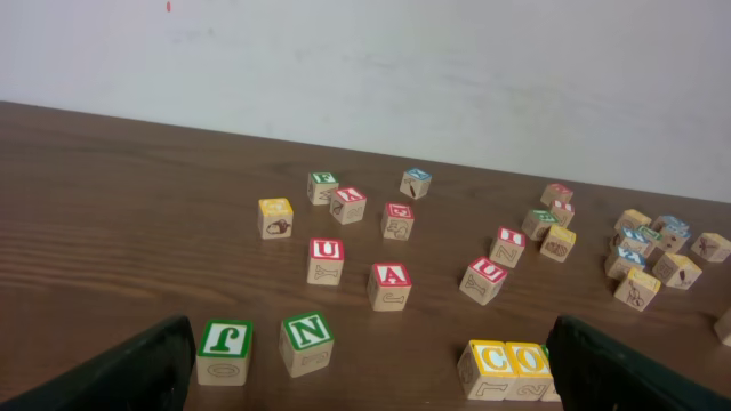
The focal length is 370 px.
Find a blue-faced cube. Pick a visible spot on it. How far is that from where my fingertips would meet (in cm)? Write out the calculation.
Where the fingertips would meet: pixel (364, 337), depth ≈ 9.5 cm
Blue-faced cube: pixel (417, 178), depth ≈ 50.6 cm
Ahead = object depth - fingertip depth = 50.6 - 9.5 = 41.1 cm
Right of the fingertips ≈ 6.8 cm
Down from the fingertips ≈ -7.2 cm
Straight-line distance = sqrt(ahead^2 + right^2 + down^2) = sqrt(41.1^2 + 6.8^2 + (-7.2)^2) = 42.3 cm
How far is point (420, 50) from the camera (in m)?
0.556
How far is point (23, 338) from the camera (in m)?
0.246
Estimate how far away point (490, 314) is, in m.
0.353
